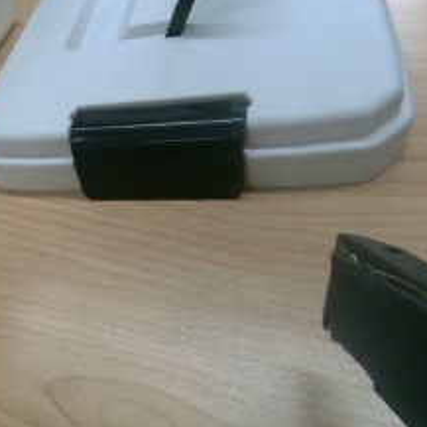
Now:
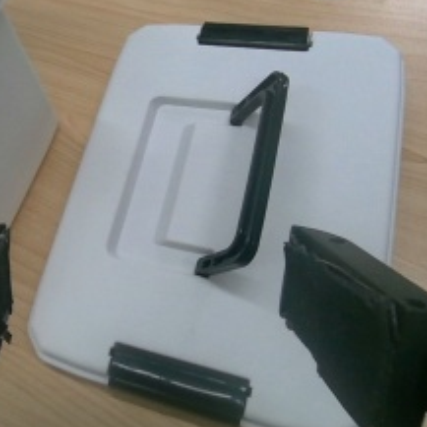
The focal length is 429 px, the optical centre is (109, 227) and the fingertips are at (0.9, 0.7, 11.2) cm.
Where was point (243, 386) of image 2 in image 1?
[239, 102]
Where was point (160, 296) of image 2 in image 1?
[128, 62]
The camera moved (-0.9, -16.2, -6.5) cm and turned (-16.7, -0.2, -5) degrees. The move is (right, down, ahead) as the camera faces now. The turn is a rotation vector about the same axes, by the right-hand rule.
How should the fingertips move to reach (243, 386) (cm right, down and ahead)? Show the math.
Same point in image 1: (239, 102)
Lens distortion: small
With the camera's turn undone = (239, 102) rotated by (16.7, 0.2, 5) degrees = (277, -36)
Disparity in y = -36 - 386 = -422 px
Pixels from centre = -36 - 227 = -263 px
Depth = (focal length * move down - pixels from centre * move ahead) / disparity = (429 * (-16.2) - (-263) * (-6.5)) / (-422) = (-6949.8 - 1709.5) / (-422) = -8659.3 / (-422) = 20.5 cm
Right of the camera = (x - centre x) * depth / focal length = (243 - 109) * 20.5 / 429 = 6.4 cm
Down from the camera = (y - centre y) * depth / focal length = (386 - 227) * 20.5 / 429 = 7.6 cm
Offset = (right, down, depth) - fingertips = (6.4, 7.6, 20.5) - (0.9, 0.7, 11.2) = (5.5, 6.9, 9.3) cm
Between the fingers? no
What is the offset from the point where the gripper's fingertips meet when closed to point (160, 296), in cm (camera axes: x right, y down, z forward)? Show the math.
Same point in image 1: (128, 62)
Lens distortion: small
With the camera's turn undone = (128, 62) rotated by (16.7, 0.2, 5) degrees = (156, -102)
Disparity in y = -102 - 296 = -398 px
Pixels from centre = -102 - 227 = -329 px
Depth = (focal length * move down - pixels from centre * move ahead) / disparity = (429 * (-16.2) - (-329) * (-6.5)) / (-398) = (-6949.8 - 2138.5) / (-398) = -9088.3 / (-398) = 22.8 cm
Right of the camera = (x - centre x) * depth / focal length = (160 - 109) * 22.8 / 429 = 2.7 cm
Down from the camera = (y - centre y) * depth / focal length = (296 - 227) * 22.8 / 429 = 3.7 cm
Offset = (right, down, depth) - fingertips = (2.7, 3.7, 22.8) - (0.9, 0.7, 11.2) = (1.8, 3.0, 11.6) cm
Between the fingers? no
